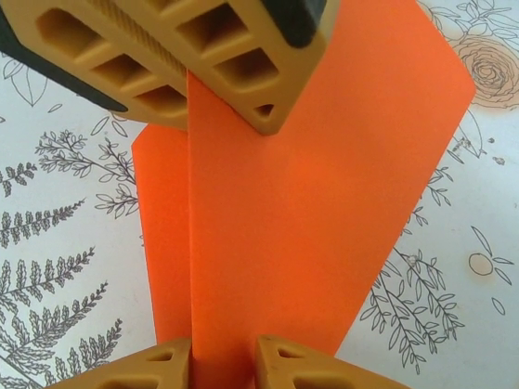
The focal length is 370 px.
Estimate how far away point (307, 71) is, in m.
0.065
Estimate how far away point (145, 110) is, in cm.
8.5
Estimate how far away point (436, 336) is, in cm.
11.8
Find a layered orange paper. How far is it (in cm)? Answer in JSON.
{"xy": [297, 213], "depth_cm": 10.8}
